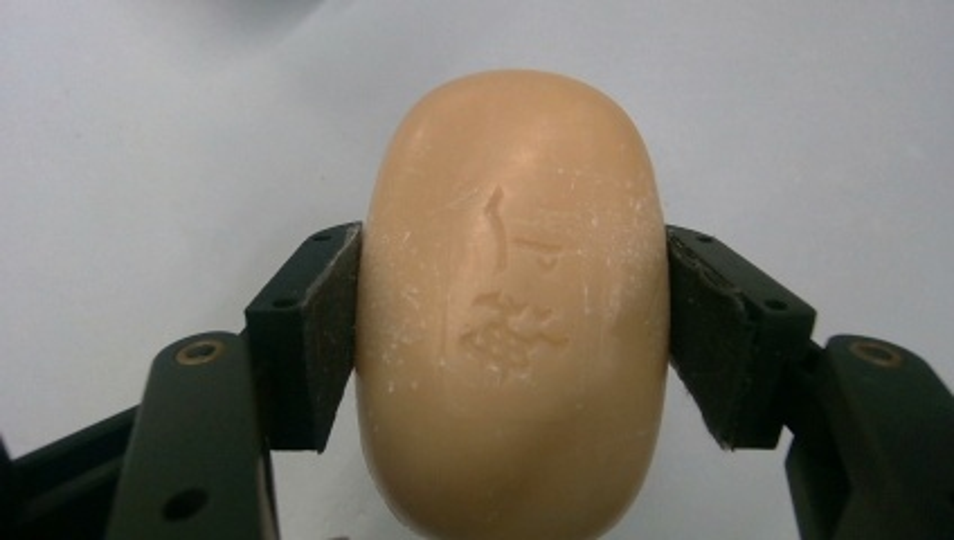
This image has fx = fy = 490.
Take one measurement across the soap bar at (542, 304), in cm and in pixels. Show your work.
Actual span ≈ 5.5 cm
Edge pixels: (358, 304), (667, 304)
Span in the image = 667 − 358 = 309 px
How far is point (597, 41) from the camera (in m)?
0.193
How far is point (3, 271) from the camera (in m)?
0.179
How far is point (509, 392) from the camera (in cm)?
7.3
